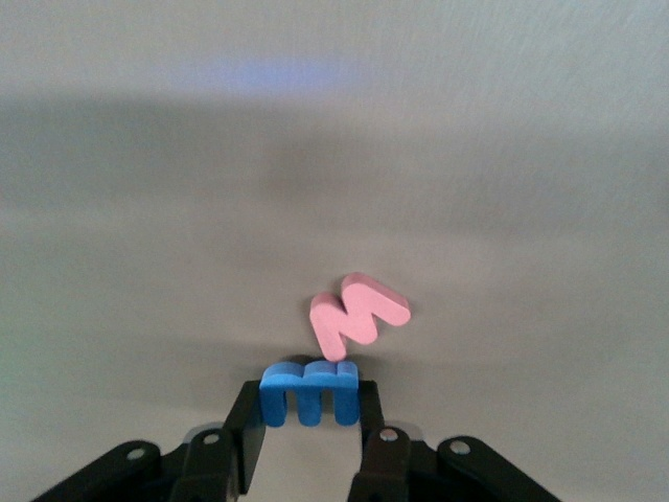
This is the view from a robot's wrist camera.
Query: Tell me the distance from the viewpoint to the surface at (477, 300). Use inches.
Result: roughly 5.7 in
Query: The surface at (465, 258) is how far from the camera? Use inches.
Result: roughly 5.5 in
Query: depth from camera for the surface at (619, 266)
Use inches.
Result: roughly 5.4 in
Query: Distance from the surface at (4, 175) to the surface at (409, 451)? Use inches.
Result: roughly 6.1 in
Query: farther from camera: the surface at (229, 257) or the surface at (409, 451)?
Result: the surface at (229, 257)
